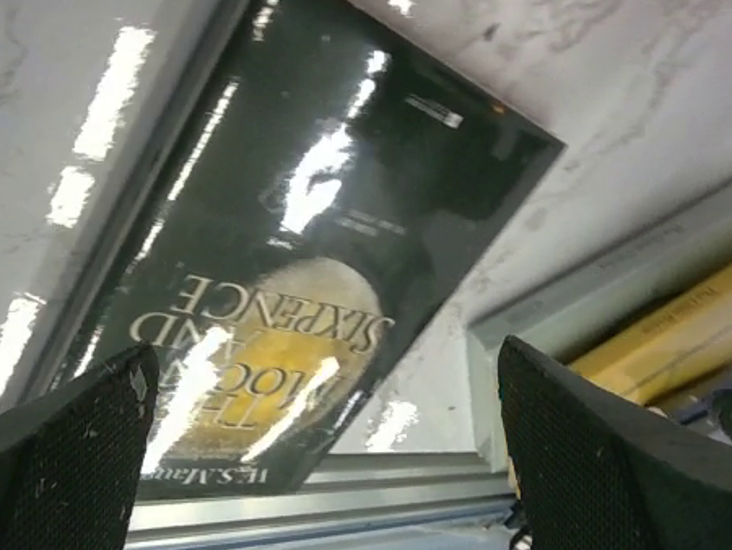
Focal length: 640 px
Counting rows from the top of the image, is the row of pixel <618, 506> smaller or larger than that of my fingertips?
larger
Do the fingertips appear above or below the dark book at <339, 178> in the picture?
below
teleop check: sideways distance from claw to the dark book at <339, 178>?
0.5 cm right
